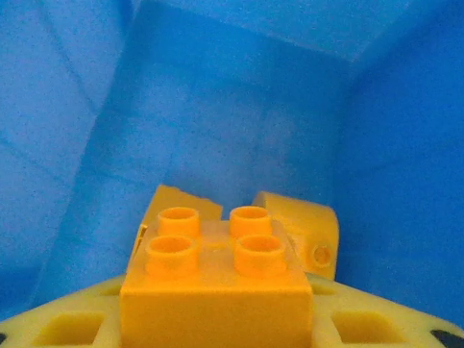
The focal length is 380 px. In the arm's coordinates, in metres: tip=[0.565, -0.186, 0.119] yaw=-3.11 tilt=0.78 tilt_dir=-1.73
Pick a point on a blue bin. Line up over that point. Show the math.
Blue bin: pixel (328, 62)
Spot straight below the gripper: (215, 294)
Error right in the image ~ 0.078 m
Error up in the image ~ 0.113 m
Image right, in the arm's axes = (cos(yaw), sin(yaw)) = (cos(-3.11), sin(-3.11)) = (-1.000, -0.032)
Image up, in the arm's axes = (-sin(yaw), cos(yaw)) = (0.032, -1.000)
Move = error right * image right + error up * image up = 0.078 * (-1.000, -0.032) + 0.113 * (0.032, -1.000) = (-0.074, -0.115) m
New position = tip + move = (0.565, -0.186) + (-0.074, -0.115) = (0.491, -0.301) m
Distance to move = sqrt((-0.074)**2 + (-0.115)**2) = 0.137 m
Lined up already (within 0.02 m)? 0.137 >= 0.02, so no
